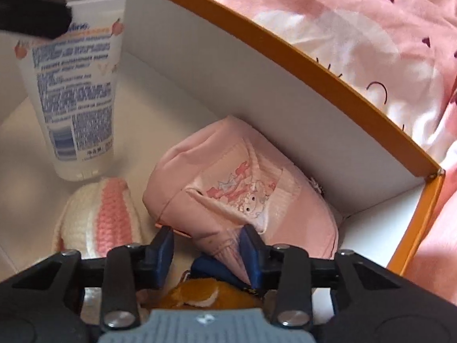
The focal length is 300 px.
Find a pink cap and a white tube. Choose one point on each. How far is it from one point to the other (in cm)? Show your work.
Pink cap: pixel (244, 190), depth ≈ 19.2 cm
White tube: pixel (76, 87), depth ≈ 14.1 cm
Gap across the image ≈ 10.9 cm
Depth gap = 19.2 − 14.1 = 5.1 cm
Total distance = √(gap across the image² + depth gap²) = √(10.9² + 5.1²) = 12.0 cm
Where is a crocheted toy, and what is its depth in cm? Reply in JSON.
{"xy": [106, 217], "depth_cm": 15.7}
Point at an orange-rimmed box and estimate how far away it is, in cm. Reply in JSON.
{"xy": [249, 29], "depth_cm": 13.6}
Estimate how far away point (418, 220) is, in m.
0.107
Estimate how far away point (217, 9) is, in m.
0.139
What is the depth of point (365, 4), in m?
0.220
